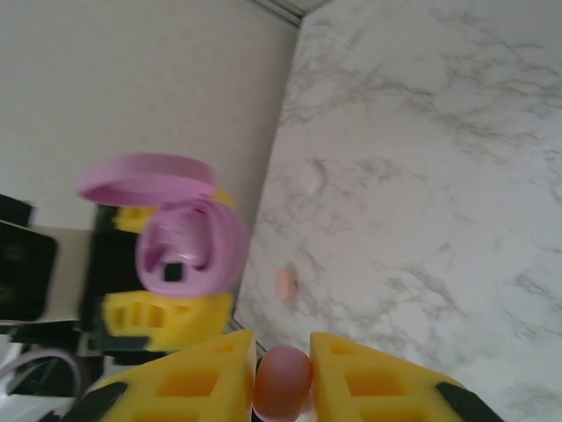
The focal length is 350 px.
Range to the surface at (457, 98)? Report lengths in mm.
About 419 mm.
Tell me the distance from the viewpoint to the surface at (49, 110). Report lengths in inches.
I'd say 23.9 in.
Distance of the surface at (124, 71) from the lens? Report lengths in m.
The camera is 0.664 m from the surface at (124, 71).
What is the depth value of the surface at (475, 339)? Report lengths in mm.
That's 352 mm.
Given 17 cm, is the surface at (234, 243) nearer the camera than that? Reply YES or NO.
YES.
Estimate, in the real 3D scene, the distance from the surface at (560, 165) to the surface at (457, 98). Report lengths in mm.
~146 mm
